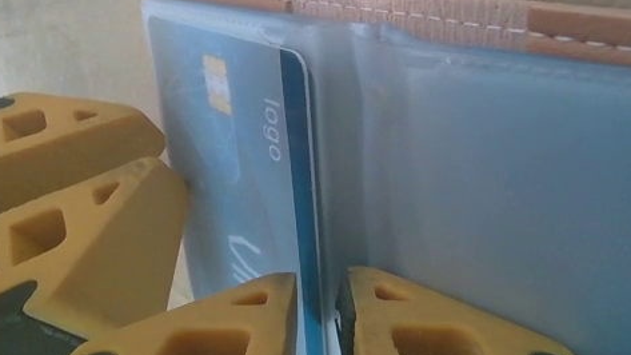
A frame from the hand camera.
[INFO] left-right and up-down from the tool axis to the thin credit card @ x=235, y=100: left by 1.8 cm / up by 2.6 cm
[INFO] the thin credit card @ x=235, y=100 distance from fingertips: 4.0 cm
